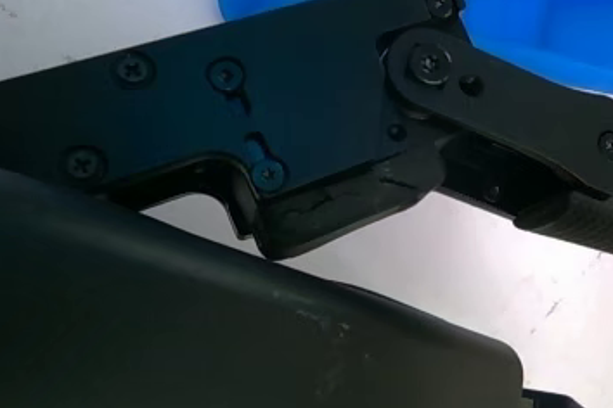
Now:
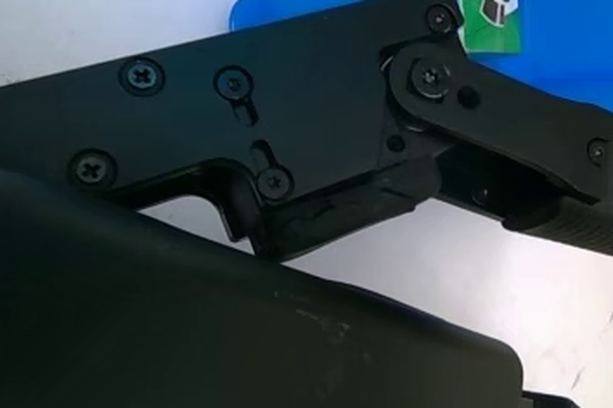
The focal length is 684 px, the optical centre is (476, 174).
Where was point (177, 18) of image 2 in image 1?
out of view
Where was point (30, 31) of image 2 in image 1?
out of view
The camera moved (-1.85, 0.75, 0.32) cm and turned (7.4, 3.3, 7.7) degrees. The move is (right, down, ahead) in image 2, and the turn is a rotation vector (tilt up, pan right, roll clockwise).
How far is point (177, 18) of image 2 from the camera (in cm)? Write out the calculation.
In image 1: out of view, so can't triangulate
Depth by eye ≈ 16.7 cm
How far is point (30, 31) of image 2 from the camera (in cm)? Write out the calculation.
In image 1: out of view, so can't triangulate
Depth by eye ≈ 14.1 cm
